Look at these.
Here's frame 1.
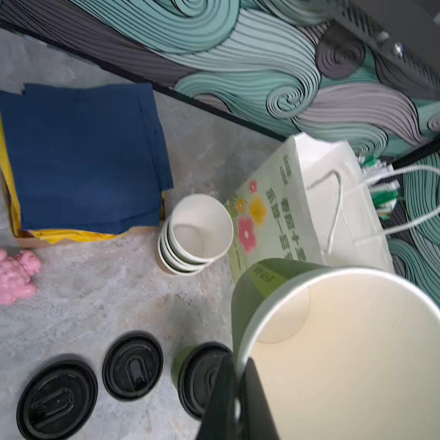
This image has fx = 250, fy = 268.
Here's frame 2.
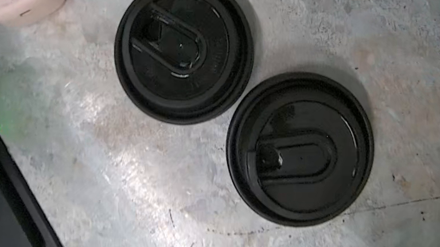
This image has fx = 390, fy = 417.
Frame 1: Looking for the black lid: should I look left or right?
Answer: left
